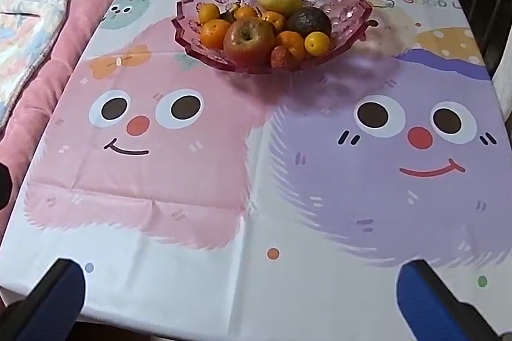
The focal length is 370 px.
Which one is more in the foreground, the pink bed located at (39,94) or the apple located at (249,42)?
The apple
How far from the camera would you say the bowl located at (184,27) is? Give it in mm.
Approximately 496 mm
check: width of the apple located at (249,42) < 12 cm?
Yes
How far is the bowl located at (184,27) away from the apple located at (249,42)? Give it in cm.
Approximately 11.7 cm
